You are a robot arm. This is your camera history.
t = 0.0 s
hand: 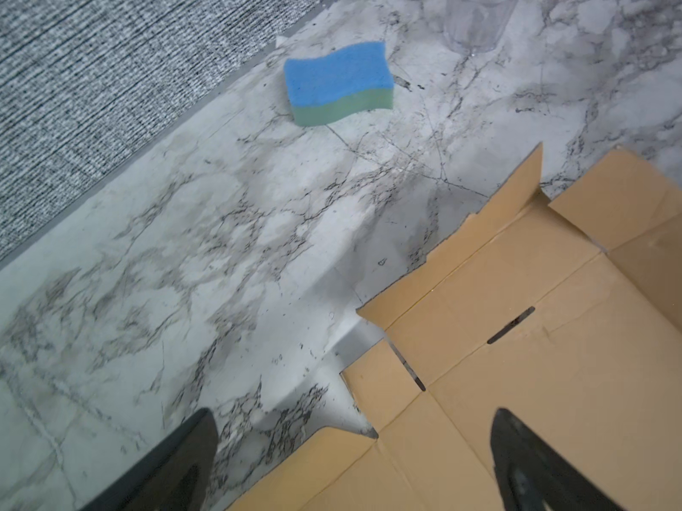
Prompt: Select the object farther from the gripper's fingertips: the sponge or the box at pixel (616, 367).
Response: the sponge

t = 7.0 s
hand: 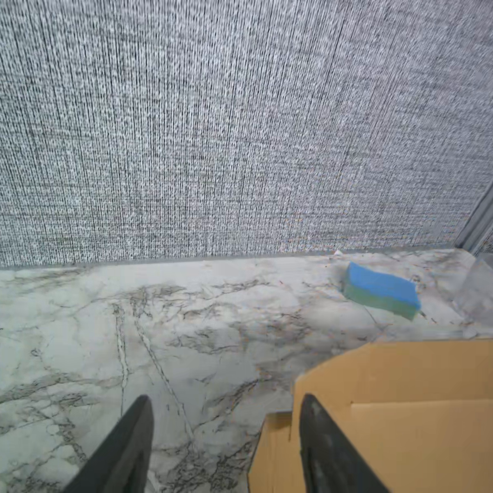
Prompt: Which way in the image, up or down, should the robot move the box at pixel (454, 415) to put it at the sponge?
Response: up

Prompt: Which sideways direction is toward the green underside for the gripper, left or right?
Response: right

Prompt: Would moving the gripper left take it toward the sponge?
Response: no

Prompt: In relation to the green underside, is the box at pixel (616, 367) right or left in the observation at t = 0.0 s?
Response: right

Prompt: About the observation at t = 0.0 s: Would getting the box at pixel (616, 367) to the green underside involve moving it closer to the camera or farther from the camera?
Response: farther

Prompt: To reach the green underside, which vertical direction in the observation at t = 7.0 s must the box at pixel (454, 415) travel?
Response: up

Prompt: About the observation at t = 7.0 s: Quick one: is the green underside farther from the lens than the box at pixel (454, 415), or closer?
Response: farther

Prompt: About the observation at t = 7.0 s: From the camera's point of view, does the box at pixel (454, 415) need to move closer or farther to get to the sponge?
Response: farther

